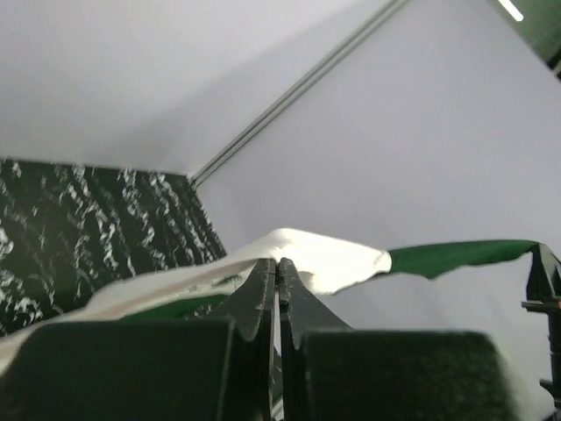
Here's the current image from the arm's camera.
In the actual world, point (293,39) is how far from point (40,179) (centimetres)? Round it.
67 centimetres.
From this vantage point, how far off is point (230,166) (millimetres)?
1143 millimetres.
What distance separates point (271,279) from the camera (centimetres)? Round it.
11 centimetres.
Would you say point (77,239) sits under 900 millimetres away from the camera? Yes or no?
Yes.
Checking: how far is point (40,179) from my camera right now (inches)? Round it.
29 inches.
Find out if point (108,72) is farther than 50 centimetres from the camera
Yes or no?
Yes.
